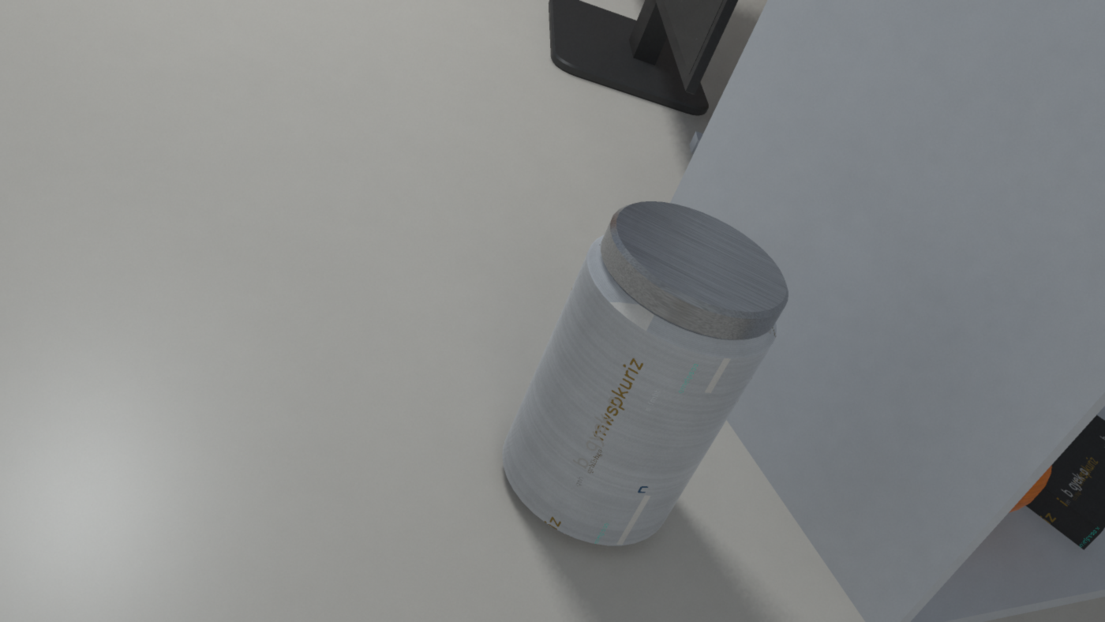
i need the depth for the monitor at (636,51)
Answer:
101.1 cm
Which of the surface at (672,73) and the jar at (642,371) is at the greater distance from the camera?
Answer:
the surface at (672,73)
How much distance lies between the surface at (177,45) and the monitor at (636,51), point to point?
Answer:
48.0 cm
